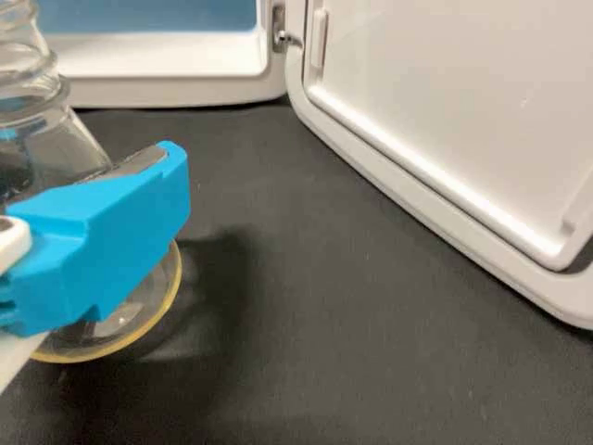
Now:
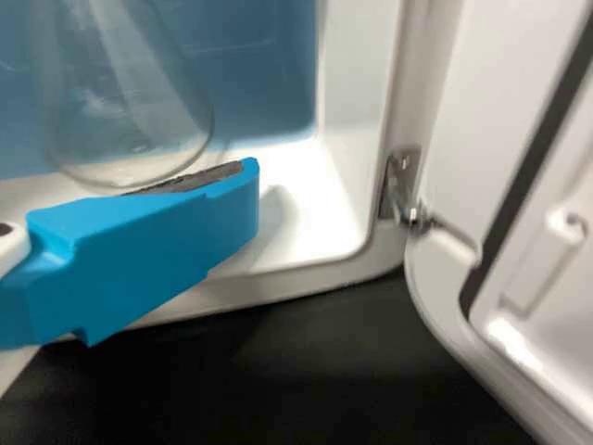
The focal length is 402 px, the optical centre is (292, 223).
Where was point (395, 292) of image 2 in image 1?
[287, 108]
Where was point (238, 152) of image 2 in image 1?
[210, 36]
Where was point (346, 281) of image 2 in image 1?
[259, 96]
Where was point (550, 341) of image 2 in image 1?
[330, 85]
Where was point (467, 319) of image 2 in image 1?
[304, 91]
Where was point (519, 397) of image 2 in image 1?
[323, 124]
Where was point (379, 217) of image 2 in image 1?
[273, 50]
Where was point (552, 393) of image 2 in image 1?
[330, 109]
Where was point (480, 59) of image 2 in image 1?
out of view
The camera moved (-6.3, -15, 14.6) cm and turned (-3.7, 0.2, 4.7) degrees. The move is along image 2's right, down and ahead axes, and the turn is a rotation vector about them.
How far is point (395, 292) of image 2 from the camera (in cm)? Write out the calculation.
Same point in image 1: (287, 108)
Lens distortion: small
Without the rotation = (287, 108) rotated by (3.7, -0.2, -4.7) degrees = (275, 80)
Disparity in y = 80 - 292 = -212 px
Pixels from centre = 80 - 223 = -143 px
Depth = (focal length · move down - pixels from centre · move ahead) / disparity = (402 · (-15) - (-143) · 14.6) / (-212) = (-6030 - (-2087.8)) / (-212) = -3942.2 / (-212) = 18.6 cm
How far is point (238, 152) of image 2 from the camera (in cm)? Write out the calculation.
Same point in image 1: (210, 36)
Lens distortion: small
Without the rotation = (210, 36) rotated by (3.7, -0.2, -4.7) degrees = (189, 11)
Disparity in y = 11 - 152 = -141 px
Pixels from centre = 11 - 223 = -212 px
Depth = (focal length · move down - pixels from centre · move ahead) / disparity = (402 · (-15) - (-212) · 14.6) / (-141) = (-6030 - (-3095.2)) / (-141) = -2934.8 / (-141) = 20.8 cm
